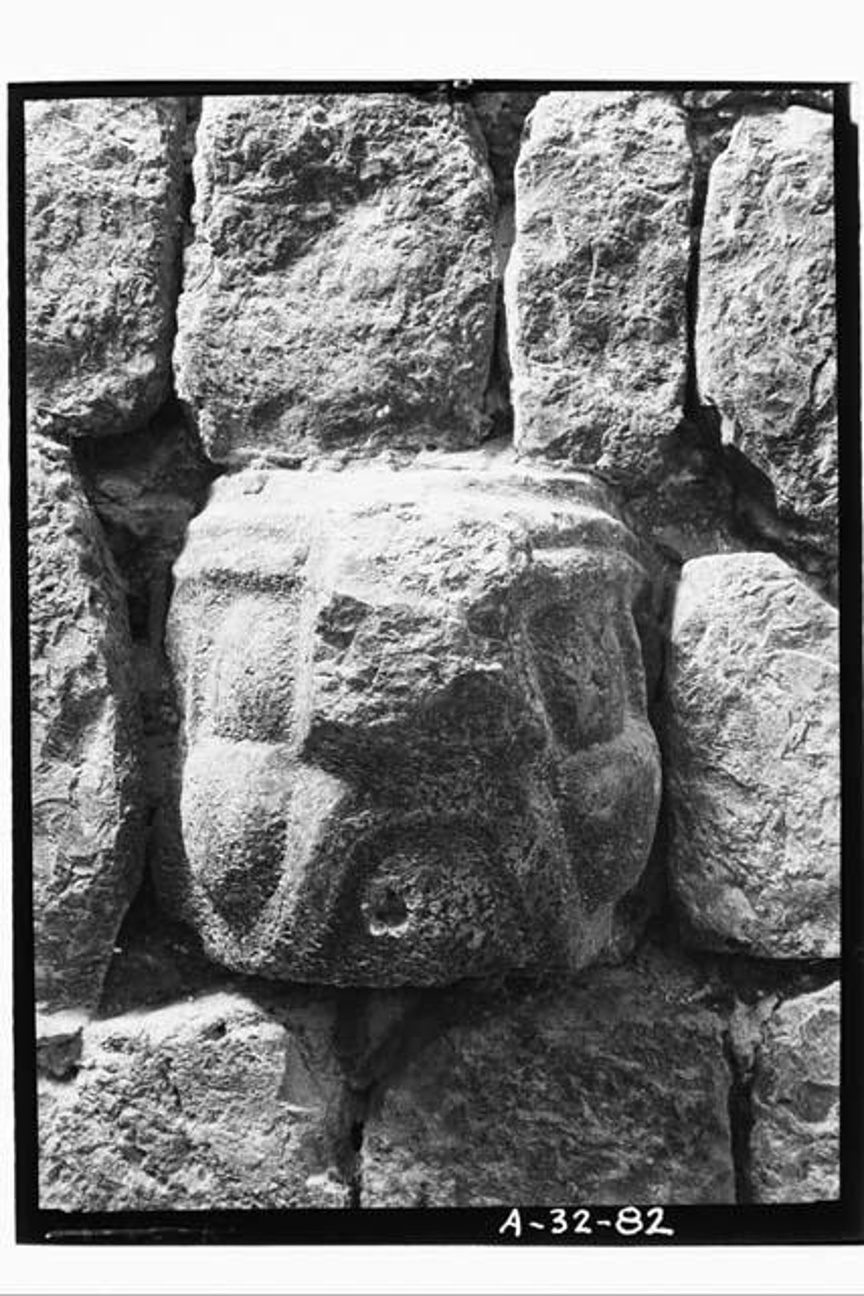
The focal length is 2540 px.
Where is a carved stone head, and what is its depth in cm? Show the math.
Position in the image: (405, 723)
Edge pixels: (377, 983), (438, 472)
Apparent size = sqrt((438 - 377)**2 + (983 - 472)**2) = 515 px
Actual size ~ 32.0 cm
Depth = focal length * actual size / apparent size = 2540 * 32.0 / 515 = 157.8 cm
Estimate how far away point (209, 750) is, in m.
1.62
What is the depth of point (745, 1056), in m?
1.68
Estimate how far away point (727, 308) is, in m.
1.65
